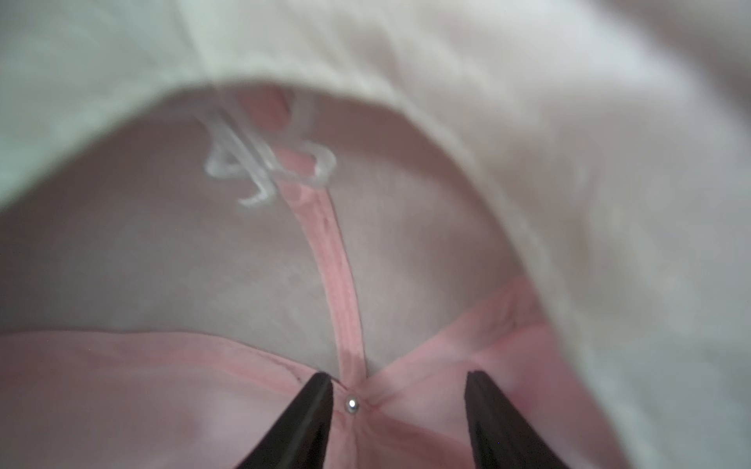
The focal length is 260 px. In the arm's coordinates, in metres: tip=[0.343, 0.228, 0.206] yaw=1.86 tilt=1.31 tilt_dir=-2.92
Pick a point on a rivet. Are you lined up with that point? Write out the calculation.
Rivet: pixel (352, 402)
Where the gripper would land if lowered vertically: (375, 410)
Offset right in the picture ≈ -0.010 m
Offset up in the picture ≈ 0.003 m
Picture right, in the arm's axes = (cos(yaw), sin(yaw)) = (cos(1.86), sin(1.86)) = (-0.285, 0.958)
Picture up, in the arm's axes = (-sin(yaw), cos(yaw)) = (-0.958, -0.285)
Move = offset right · picture right + offset up · picture up = -0.010 · (-0.285, 0.958) + 0.003 · (-0.958, -0.285) = (0.000, -0.010) m
Goal = tip + move = (0.343, 0.228) + (0.000, -0.010) = (0.343, 0.218) m
Length of the move = √(0.000² + (-0.010)²) = 0.010 m
Lined up (within 0.02 m)? 0.010 < 0.02, so yes
